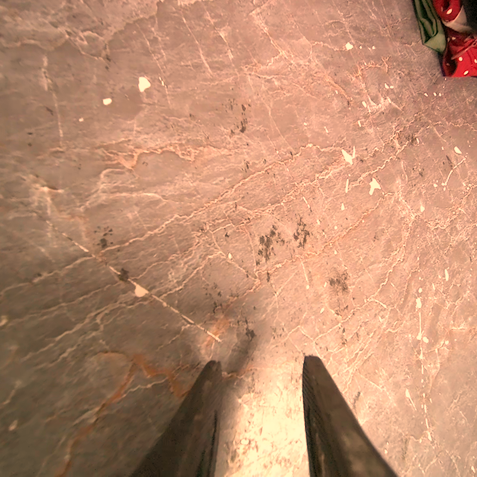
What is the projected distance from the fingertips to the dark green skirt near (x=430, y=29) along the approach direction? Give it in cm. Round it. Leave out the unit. 20
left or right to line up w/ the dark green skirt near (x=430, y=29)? right
